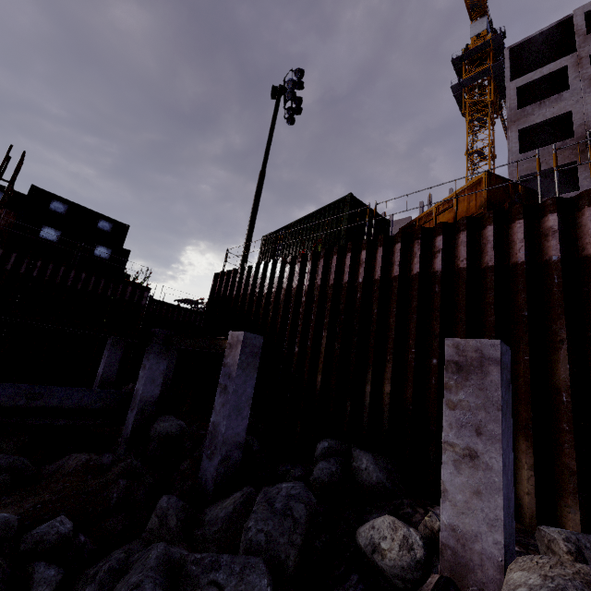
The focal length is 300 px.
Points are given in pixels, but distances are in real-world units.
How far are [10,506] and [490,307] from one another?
435 inches

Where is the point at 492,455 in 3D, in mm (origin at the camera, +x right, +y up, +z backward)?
(2144, -1742, -3213)

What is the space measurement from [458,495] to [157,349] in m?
9.64

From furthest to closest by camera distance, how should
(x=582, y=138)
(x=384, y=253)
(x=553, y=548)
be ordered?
(x=582, y=138) > (x=384, y=253) > (x=553, y=548)

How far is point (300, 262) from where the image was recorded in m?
9.97

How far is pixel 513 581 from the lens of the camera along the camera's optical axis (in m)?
2.50

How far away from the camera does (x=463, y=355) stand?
368 cm

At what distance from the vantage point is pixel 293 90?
15.8 metres

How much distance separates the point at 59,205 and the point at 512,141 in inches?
1288

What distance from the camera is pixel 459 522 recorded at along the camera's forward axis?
3.24 meters

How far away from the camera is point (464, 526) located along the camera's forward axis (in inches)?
126

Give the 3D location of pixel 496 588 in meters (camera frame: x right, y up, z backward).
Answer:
(1.97, -2.88, -2.90)

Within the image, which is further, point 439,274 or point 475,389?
point 439,274

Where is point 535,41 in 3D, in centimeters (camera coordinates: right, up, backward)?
(1907, 2025, -2352)

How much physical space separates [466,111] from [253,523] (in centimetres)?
4767

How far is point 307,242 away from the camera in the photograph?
12.0m

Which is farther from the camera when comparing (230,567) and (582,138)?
(582,138)

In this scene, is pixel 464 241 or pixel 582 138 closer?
pixel 464 241

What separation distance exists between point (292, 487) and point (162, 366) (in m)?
7.21

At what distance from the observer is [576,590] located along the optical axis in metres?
2.10

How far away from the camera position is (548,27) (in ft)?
74.1

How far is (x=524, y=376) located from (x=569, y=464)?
4.41 ft

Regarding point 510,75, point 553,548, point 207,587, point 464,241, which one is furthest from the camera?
point 510,75
